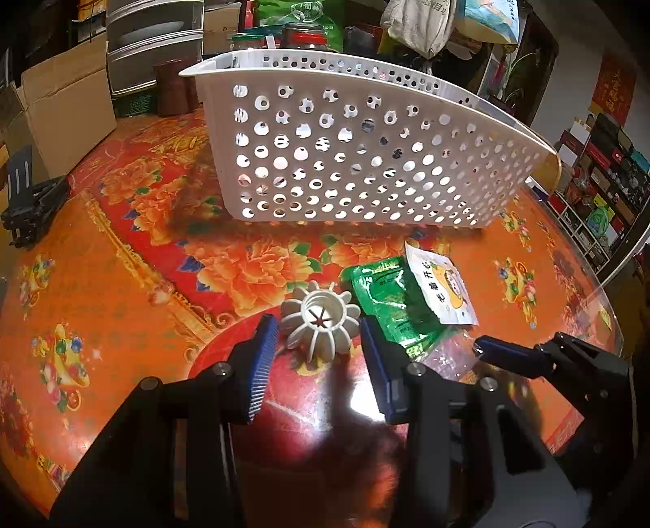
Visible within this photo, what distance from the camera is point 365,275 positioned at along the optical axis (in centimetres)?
16.3

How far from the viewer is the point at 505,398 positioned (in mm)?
54

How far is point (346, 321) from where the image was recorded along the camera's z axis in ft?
0.388

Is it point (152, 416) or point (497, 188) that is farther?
point (497, 188)

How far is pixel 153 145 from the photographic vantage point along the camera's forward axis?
28.1 centimetres

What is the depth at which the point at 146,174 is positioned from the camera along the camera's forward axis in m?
0.234

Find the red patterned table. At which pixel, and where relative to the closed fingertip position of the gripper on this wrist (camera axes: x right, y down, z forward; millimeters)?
[122, 284], offset (-149, -13, 16)

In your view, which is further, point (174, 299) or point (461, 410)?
point (174, 299)

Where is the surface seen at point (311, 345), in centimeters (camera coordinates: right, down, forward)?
(-0.3, 4.2, 11.4)

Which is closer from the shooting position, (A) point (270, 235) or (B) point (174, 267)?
(B) point (174, 267)

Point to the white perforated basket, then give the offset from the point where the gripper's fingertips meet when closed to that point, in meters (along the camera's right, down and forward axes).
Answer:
(365, 162), offset (0.030, -0.093, 0.015)

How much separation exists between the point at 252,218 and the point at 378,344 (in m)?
0.133

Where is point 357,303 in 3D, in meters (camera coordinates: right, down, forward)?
(0.026, 0.030, 0.158)

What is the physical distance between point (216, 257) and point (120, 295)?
8.4 centimetres

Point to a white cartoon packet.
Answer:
[441, 288]

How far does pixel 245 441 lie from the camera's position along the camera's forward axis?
0.340 feet

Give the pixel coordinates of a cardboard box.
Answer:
(69, 109)

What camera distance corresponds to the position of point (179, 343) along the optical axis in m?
0.131

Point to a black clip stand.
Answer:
(28, 203)

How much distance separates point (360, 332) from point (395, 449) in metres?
0.079

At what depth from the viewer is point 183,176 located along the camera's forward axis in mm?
236

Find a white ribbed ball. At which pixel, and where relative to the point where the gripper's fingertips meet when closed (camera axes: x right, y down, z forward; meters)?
(321, 325), offset (0.002, -0.002, -0.013)

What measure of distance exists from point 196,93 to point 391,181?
0.418 m
